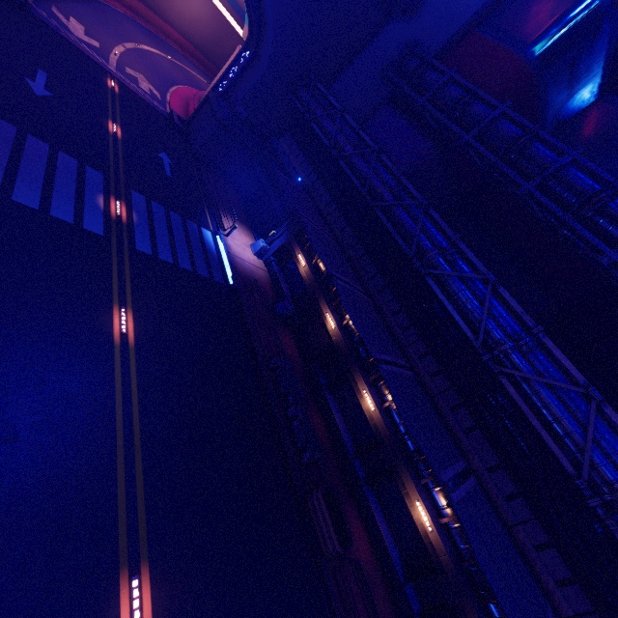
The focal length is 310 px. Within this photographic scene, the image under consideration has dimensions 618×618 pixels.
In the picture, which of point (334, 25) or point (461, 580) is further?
point (334, 25)

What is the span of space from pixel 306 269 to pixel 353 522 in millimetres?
13857

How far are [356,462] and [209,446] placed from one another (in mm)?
7926

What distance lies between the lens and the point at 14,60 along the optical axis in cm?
1507

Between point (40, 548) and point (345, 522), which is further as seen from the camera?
point (345, 522)

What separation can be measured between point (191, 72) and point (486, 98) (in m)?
42.2

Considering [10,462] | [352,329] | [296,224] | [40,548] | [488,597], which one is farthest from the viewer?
[296,224]

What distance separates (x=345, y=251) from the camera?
1880 cm

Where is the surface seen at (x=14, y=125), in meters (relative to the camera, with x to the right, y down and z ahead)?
(-12.00, -7.48, 12.57)

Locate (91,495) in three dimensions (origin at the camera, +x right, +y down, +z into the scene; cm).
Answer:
(-527, 452, 747)

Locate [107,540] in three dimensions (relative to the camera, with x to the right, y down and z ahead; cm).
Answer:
(-471, 541, 722)

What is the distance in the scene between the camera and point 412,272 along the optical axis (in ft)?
52.8

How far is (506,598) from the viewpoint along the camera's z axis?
25.7ft

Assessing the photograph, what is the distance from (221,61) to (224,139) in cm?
4192

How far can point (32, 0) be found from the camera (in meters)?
20.1

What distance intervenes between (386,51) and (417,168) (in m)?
9.56

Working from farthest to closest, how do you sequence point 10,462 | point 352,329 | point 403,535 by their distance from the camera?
point 352,329, point 403,535, point 10,462

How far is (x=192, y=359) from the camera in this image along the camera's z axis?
490 inches

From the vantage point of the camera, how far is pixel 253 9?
21750 millimetres

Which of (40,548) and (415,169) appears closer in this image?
(40,548)

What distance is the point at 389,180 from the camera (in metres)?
17.9

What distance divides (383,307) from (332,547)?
417 inches

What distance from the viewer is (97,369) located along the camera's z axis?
9344mm
